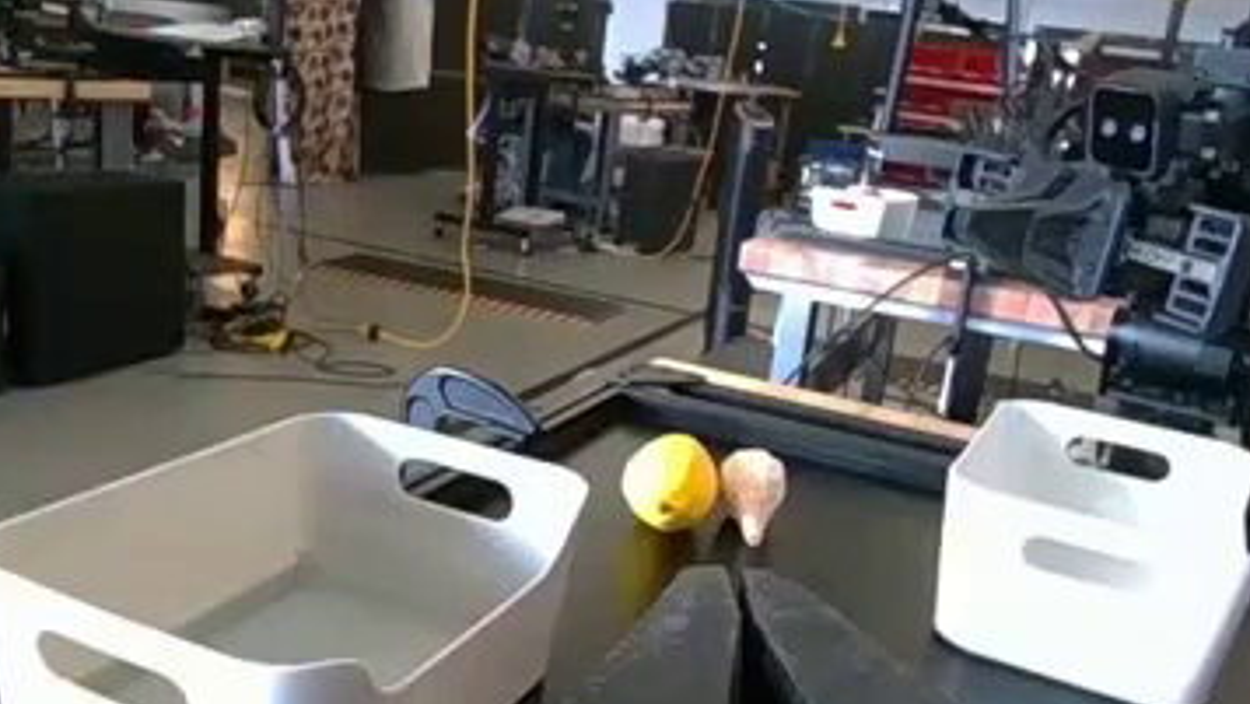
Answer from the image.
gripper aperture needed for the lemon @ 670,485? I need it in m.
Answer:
It's about 0.053 metres across.
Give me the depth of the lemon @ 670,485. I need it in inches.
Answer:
Estimated at 24.1 inches.
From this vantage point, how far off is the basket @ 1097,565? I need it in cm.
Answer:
49.2 centimetres or so.
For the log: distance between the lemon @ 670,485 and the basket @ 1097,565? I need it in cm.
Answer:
Roughly 22.1 centimetres in a straight line.
